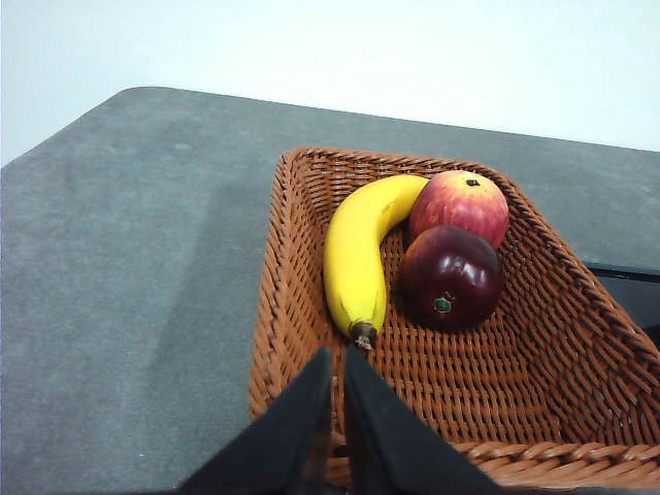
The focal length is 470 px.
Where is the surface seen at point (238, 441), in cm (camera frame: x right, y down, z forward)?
(-1.7, 3.3, 7.9)

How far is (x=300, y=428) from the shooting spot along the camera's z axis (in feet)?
0.271

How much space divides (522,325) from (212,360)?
0.635 feet

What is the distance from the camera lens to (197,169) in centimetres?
47.1

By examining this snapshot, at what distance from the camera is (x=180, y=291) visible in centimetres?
31.4

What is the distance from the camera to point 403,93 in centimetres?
68.7

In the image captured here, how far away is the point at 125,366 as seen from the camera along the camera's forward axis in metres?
0.255

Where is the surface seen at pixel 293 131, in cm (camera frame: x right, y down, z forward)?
(-5.7, -15.0, 60.3)

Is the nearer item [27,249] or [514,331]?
[514,331]

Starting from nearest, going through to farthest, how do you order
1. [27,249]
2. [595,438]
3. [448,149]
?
[595,438]
[27,249]
[448,149]

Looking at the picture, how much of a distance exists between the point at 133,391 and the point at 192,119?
1.402 ft

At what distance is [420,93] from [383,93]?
0.054 m

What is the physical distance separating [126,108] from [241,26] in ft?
0.617

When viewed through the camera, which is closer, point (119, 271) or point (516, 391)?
point (516, 391)

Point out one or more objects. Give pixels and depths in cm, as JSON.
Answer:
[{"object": "banana", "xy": [362, 253], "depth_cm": 29.1}, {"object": "wicker basket", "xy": [578, 340], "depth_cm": 26.3}, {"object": "dark purple fruit", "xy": [452, 275], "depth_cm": 27.3}, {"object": "red-orange apple", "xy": [462, 203], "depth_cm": 31.7}]

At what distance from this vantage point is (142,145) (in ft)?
1.638

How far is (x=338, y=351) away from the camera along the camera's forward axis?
0.890ft

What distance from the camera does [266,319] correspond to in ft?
0.704
